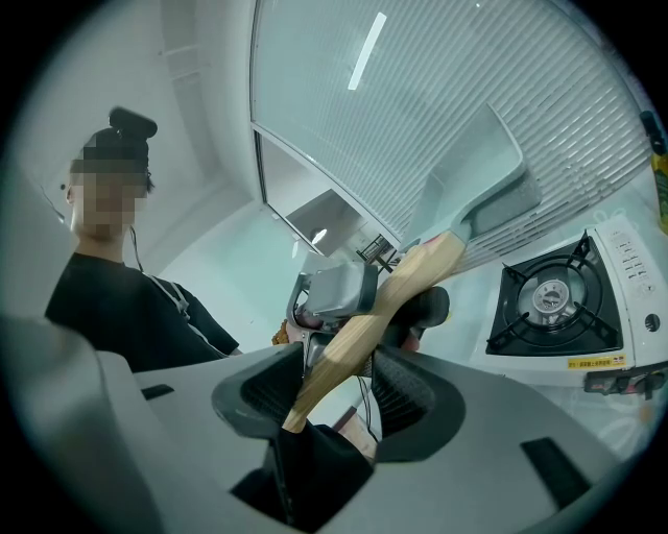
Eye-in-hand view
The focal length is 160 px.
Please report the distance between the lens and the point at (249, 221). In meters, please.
1.58

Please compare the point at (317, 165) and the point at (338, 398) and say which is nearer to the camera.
point at (317, 165)

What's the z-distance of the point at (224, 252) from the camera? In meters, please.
1.43

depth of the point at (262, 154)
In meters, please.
1.10

